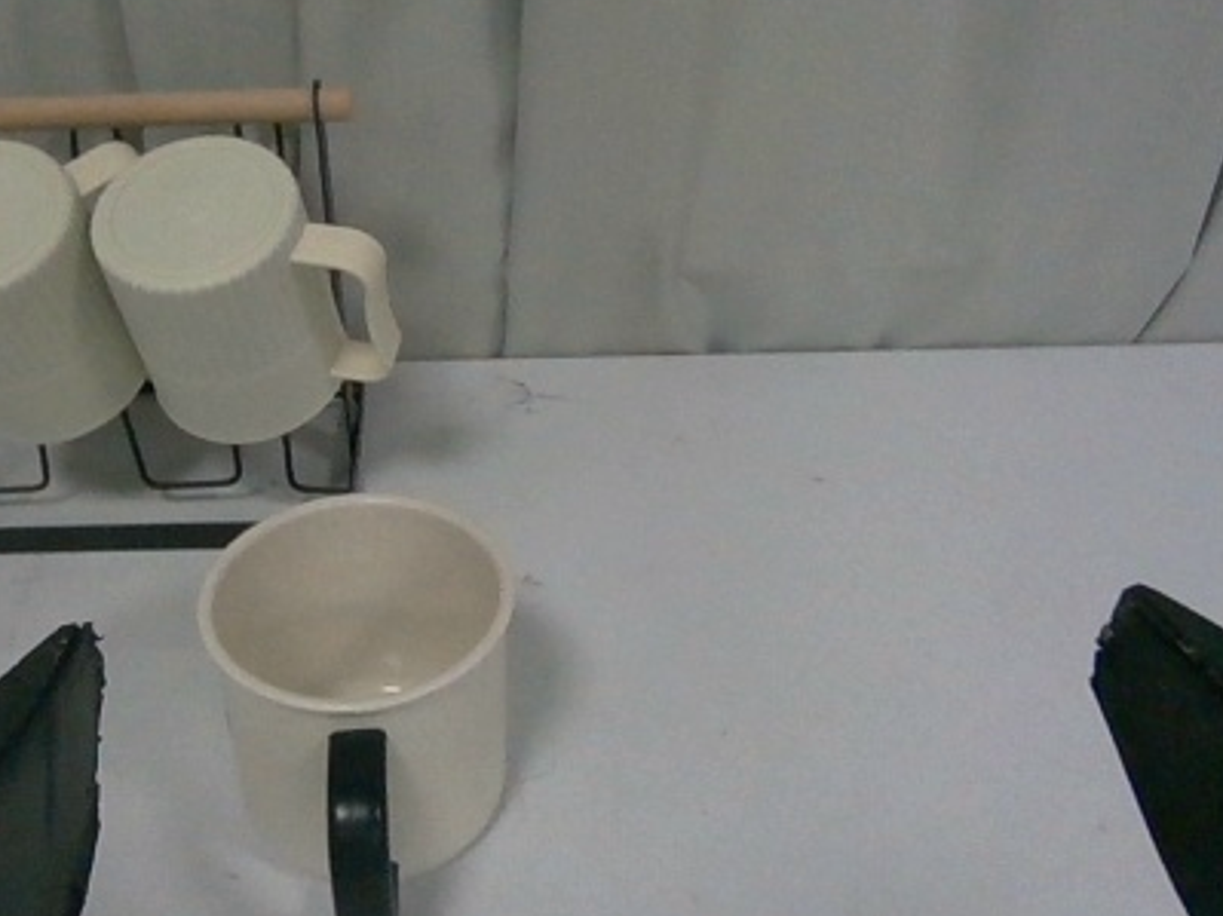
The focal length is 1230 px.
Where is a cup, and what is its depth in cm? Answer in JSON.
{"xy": [360, 611], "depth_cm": 42.5}
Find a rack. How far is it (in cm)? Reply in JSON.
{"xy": [283, 111], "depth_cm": 47.9}
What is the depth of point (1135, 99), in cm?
53.8
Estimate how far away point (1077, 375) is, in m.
0.62
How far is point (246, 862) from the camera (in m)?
0.38
